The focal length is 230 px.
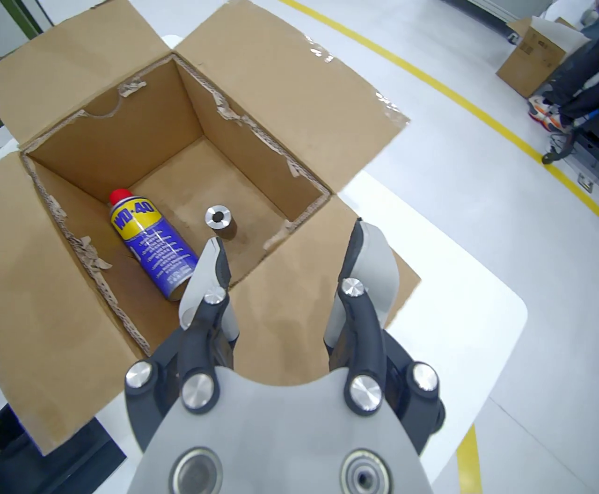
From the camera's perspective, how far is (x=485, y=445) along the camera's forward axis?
2.659 feet

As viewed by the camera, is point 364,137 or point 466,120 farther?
point 466,120

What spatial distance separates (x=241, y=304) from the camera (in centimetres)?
20.1

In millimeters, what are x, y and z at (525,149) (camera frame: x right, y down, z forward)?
(1492, -557, 1289)

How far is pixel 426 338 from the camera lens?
13.61 inches

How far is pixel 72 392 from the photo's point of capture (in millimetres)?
171

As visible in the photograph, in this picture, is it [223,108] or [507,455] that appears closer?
[223,108]

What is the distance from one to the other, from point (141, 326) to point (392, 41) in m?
2.28

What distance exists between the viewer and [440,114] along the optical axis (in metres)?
1.35

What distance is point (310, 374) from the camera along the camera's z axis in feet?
0.61

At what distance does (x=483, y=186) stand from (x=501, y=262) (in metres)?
0.43

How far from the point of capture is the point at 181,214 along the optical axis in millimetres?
386

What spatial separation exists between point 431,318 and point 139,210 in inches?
19.05

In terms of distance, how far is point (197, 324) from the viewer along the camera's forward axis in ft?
0.26

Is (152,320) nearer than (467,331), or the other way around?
(152,320)

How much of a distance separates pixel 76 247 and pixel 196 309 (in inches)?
8.53

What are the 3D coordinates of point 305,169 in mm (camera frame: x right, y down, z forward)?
(15, -74, 245)

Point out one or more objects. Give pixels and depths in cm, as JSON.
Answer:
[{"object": "red cap", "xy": [120, 196], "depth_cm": 33.6}, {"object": "small metal cylinder", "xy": [219, 220], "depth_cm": 34.7}]
